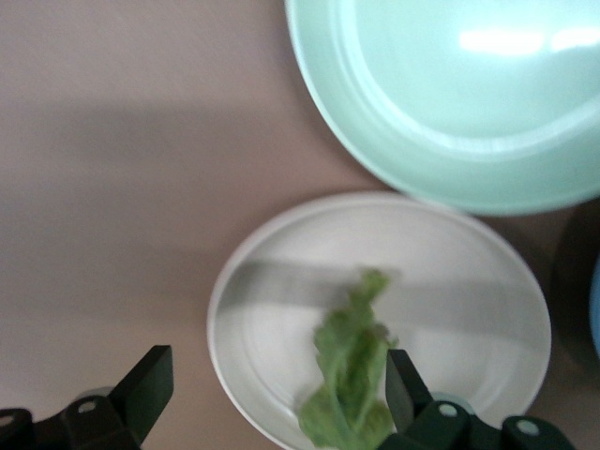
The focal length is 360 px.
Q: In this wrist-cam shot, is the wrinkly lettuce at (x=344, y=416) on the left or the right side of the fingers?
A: right
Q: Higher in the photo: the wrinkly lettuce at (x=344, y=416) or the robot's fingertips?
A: the robot's fingertips
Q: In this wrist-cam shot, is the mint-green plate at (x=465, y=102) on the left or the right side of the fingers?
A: right
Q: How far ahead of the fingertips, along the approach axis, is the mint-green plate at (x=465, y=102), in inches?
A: about 1.0in
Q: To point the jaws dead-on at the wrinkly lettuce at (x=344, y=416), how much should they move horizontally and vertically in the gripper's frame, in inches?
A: 1.4in right, then 2.0in down
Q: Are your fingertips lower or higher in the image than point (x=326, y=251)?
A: lower
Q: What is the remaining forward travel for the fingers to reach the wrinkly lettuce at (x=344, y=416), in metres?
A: about 0.041m
